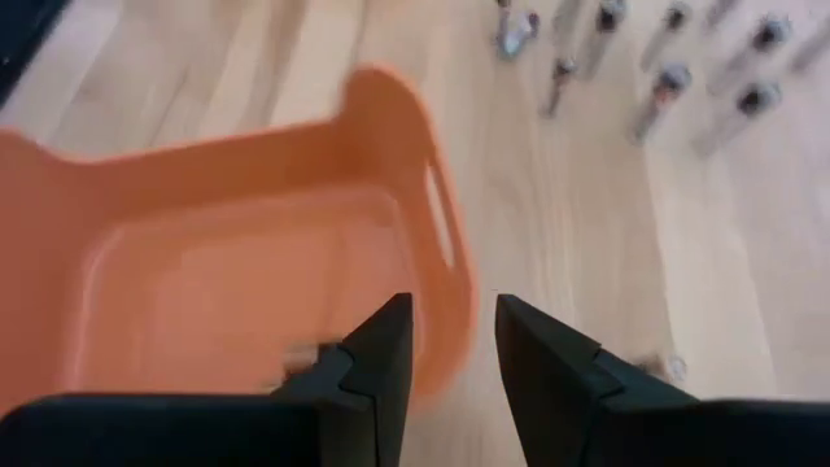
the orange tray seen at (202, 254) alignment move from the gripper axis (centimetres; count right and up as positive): [-12.6, -3.3]
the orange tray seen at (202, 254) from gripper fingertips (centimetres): 17.2
